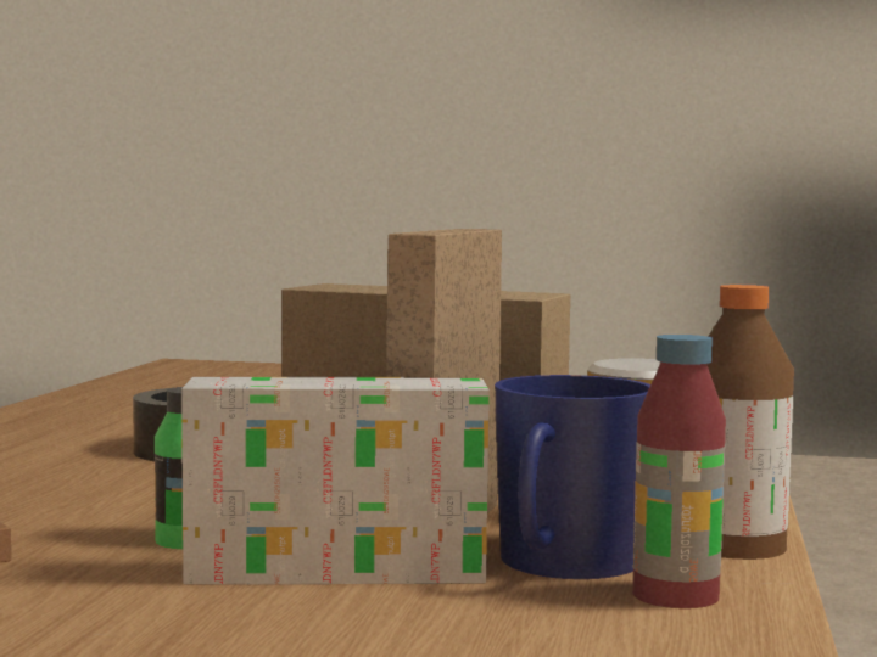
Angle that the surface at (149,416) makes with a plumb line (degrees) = 0
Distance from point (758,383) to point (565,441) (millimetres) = 134
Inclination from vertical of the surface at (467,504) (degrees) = 0
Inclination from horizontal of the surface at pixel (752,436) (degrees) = 90
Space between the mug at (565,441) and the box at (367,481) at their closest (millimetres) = 9
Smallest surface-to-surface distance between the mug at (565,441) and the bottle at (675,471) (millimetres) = 15
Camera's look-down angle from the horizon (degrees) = 6
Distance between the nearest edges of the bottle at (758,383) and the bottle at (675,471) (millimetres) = 64
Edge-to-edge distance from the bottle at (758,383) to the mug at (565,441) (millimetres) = 34
